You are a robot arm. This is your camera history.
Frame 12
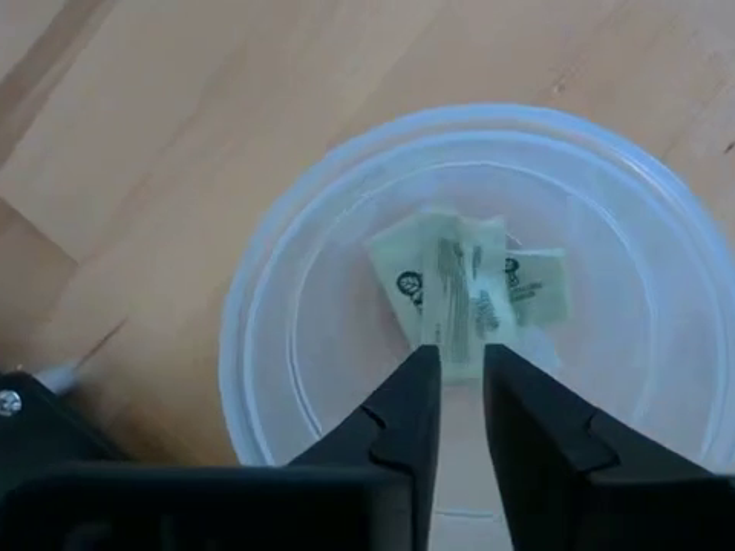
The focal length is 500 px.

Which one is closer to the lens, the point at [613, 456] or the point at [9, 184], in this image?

Closer: the point at [613, 456]

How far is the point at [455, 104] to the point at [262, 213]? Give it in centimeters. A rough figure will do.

Close to 8 cm.

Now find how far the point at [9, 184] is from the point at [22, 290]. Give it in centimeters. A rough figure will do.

Close to 4 cm.

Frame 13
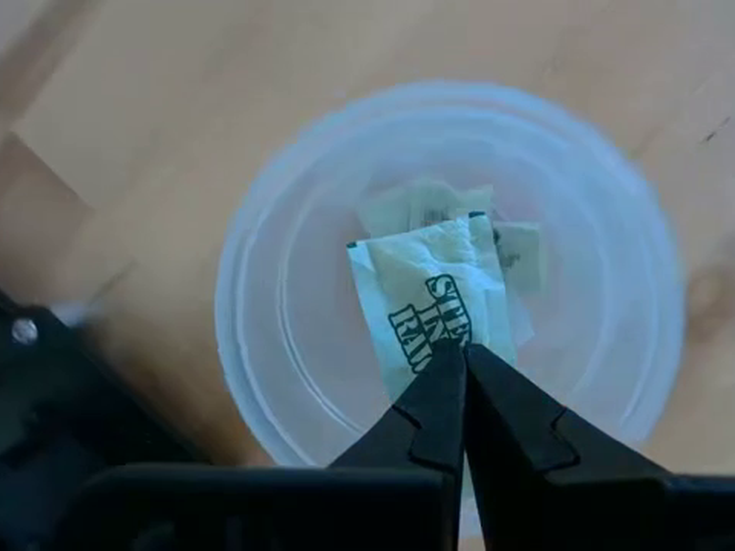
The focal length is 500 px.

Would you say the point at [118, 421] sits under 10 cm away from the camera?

nope

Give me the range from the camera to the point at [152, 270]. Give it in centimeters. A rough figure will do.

About 20 cm.

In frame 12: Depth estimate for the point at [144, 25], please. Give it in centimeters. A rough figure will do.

The point at [144, 25] sits about 18 cm away.

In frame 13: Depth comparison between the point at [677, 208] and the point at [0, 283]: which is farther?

The point at [0, 283] is farther.

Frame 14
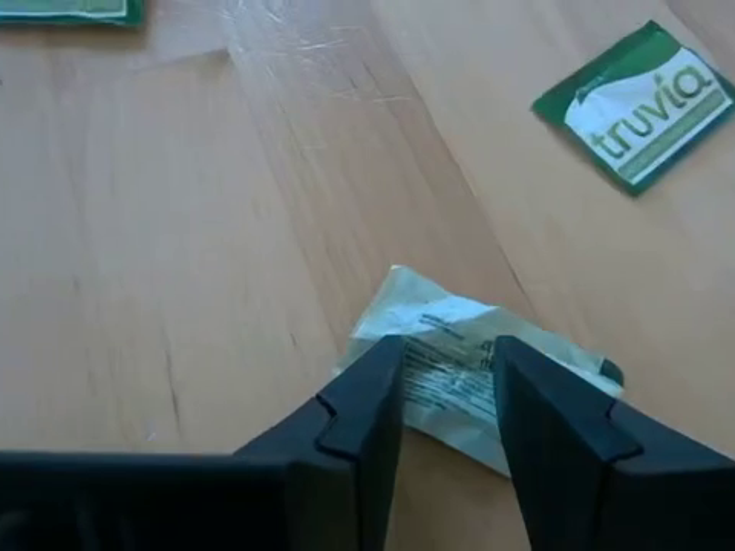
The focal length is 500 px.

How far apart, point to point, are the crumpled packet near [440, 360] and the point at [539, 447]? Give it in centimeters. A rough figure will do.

The distance is about 3 cm.

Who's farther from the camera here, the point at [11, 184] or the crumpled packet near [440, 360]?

The point at [11, 184].

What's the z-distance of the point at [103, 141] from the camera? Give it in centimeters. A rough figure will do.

It's 13 cm away.

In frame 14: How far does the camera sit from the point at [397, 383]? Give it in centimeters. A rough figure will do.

It's about 9 cm away.

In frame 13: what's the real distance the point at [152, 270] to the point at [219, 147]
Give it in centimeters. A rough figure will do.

6 cm or so.

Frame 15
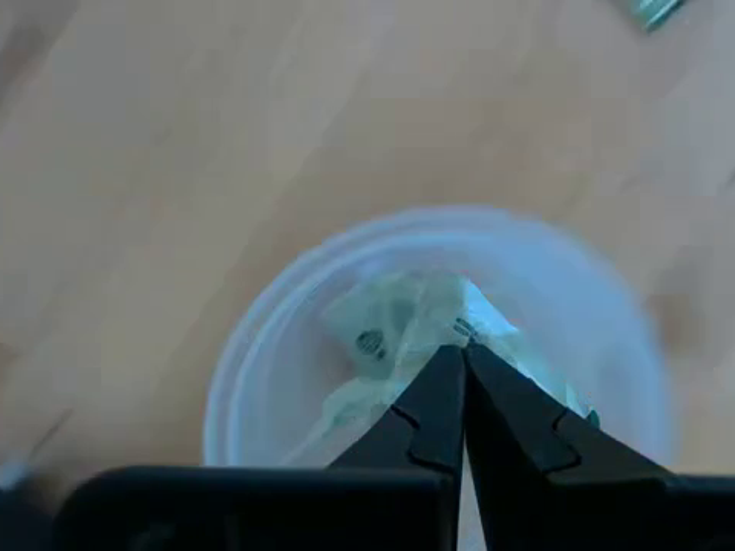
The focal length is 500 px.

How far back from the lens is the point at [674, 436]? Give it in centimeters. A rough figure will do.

Its depth is about 20 cm.

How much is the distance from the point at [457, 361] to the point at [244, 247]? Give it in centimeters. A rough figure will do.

Straight line: 11 cm.

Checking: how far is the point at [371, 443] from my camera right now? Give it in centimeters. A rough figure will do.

6 cm.

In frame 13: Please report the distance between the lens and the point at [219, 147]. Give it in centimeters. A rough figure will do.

19 cm.

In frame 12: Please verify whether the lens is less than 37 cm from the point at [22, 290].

yep

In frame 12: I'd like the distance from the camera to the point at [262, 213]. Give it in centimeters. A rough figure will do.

Estimated at 18 cm.

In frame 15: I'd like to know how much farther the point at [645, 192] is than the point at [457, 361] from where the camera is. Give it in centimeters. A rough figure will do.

My estimate is 10 cm.

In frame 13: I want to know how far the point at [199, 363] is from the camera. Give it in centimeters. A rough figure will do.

That's 21 cm.

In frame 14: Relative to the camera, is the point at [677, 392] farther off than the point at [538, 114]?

nope

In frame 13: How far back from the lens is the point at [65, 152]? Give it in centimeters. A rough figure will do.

Its depth is about 20 cm.

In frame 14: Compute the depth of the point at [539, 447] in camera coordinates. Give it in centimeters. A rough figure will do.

Maybe 8 cm.

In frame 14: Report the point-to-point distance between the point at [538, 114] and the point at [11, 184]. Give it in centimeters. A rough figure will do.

About 14 cm.

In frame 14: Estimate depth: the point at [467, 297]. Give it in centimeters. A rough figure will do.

Somewhere near 12 cm.

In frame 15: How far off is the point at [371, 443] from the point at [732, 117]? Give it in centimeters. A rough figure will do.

Approximately 21 cm.

